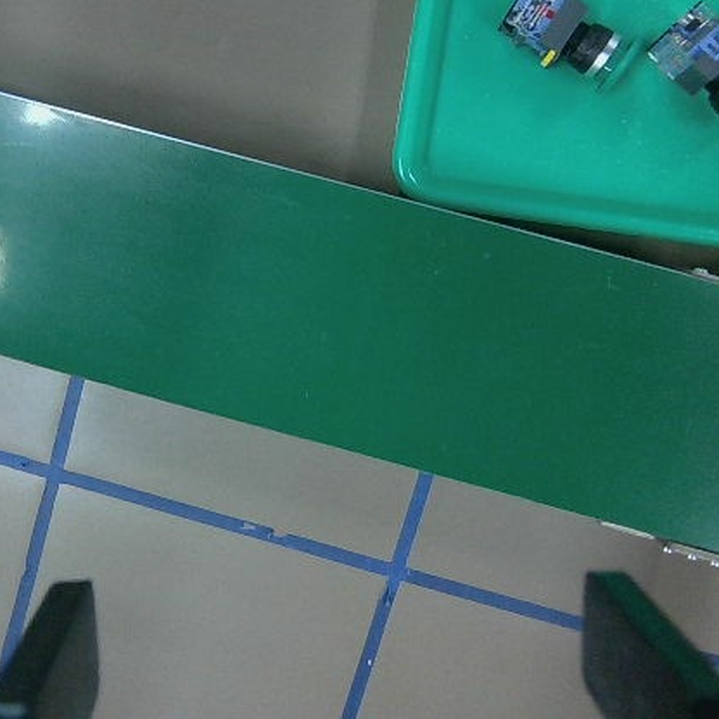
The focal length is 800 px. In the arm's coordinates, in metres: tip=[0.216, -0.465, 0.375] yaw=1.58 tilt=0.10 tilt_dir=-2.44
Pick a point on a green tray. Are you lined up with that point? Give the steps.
Green tray: pixel (510, 139)
Spot straight below the gripper: (331, 383)
Gap right in the picture ≈ 0.117 m
Gap up in the picture ≈ 0.147 m
Picture right, in the arm's axes = (cos(yaw), sin(yaw)) = (cos(1.58), sin(1.58)) = (-0.009, 1.000)
Picture up, in the arm's axes = (-sin(yaw), cos(yaw)) = (-1.000, -0.009)
Move = gap right × picture right + gap up × picture up = 0.117 × (-0.009, 1.000) + 0.147 × (-1.000, -0.009) = (-0.148, 0.116) m
Goal = tip + move = (0.216, -0.465) + (-0.148, 0.116) = (0.068, -0.349) m
Length of the move = √((-0.148)² + 0.116²) = 0.188 m
Lined up (within 0.02 m)? 0.188 ≥ 0.02, so no
